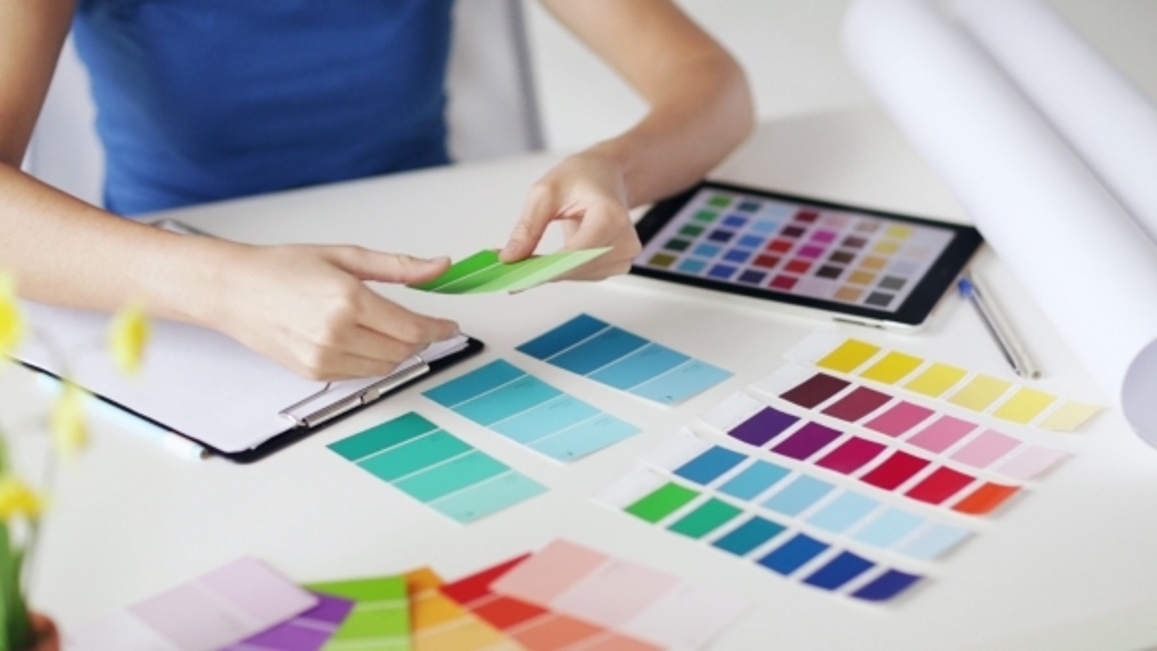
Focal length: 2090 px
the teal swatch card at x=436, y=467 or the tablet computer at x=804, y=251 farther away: The tablet computer
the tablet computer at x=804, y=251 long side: 23 centimeters
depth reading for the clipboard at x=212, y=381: 131 centimeters
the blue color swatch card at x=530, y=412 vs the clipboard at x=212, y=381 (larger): The clipboard
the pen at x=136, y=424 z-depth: 127 centimeters
